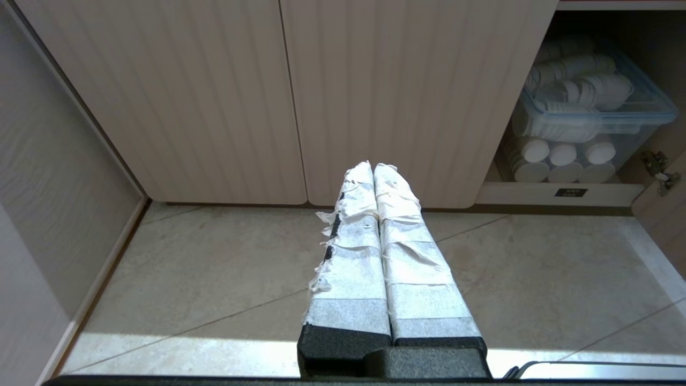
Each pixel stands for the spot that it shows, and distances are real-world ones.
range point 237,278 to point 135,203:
0.37 m.
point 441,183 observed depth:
0.82 m.
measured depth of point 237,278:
0.82 m.
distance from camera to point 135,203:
0.93 m.
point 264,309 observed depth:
0.77 m.
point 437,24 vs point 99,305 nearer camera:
Point 437,24.
